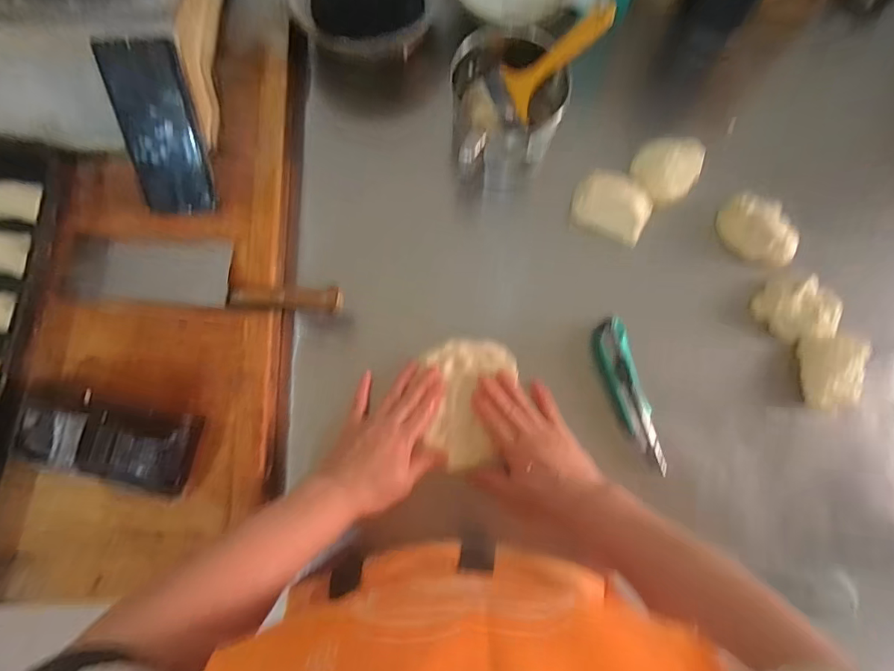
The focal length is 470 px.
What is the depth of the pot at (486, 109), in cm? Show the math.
Edges: (503, 30), (503, 192)
True span parallel to the image plane: about 19.3 cm
Span in pixels = 192 - 30 = 162 px
Distance from the camera = focal length * true span / span in pixels = 470 * 19.3 / 162 = 56.0 cm
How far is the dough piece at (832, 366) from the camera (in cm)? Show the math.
Edges: (835, 334), (835, 410)
True span parallel to the image plane: about 8.7 cm
Span in pixels = 410 - 334 = 76 px
Distance from the camera = focal length * true span / span in pixels = 470 * 8.7 / 76 = 53.8 cm
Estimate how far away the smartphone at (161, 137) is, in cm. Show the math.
Edges: (130, 38), (187, 215)
True span parallel to the image plane: about 19.1 cm
Span in pixels = sqrt((187 - 130)^2 + (215 - 38)^2) = 186 px
Distance from the camera = focal length * true span / span in pixels = 470 * 19.1 / 186 = 48.3 cm
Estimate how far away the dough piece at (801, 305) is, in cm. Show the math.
Edges: (749, 308), (843, 308)
True span parallel to the image plane: about 10.9 cm
Span in pixels = 843 - 749 = 94 px
Distance from the camera = focal length * true span / span in pixels = 470 * 10.9 / 94 = 54.5 cm
